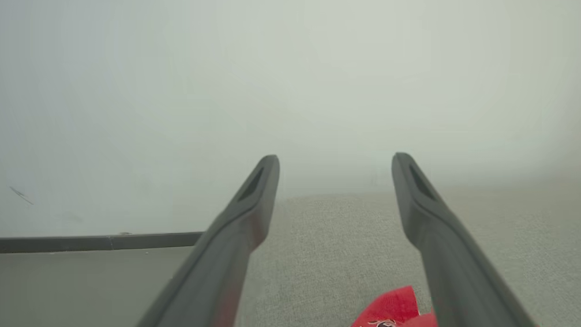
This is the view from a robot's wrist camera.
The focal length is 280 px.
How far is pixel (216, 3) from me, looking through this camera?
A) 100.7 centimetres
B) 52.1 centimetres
B
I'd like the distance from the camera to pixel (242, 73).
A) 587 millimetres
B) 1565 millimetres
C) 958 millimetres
A
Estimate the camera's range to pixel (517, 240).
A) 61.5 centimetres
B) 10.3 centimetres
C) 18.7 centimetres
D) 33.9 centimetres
D
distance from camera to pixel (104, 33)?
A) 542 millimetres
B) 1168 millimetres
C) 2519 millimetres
A
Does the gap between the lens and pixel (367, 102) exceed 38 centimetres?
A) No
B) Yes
B
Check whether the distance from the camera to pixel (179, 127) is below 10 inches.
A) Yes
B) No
B
